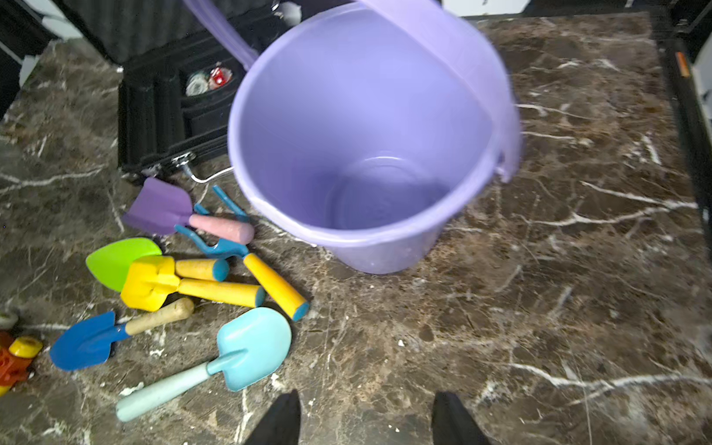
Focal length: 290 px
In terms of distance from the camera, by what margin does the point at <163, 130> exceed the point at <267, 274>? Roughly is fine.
0.12 metres.
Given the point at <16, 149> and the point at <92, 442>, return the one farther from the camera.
The point at <16, 149>.
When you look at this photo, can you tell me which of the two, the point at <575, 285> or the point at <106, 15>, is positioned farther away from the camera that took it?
The point at <106, 15>.
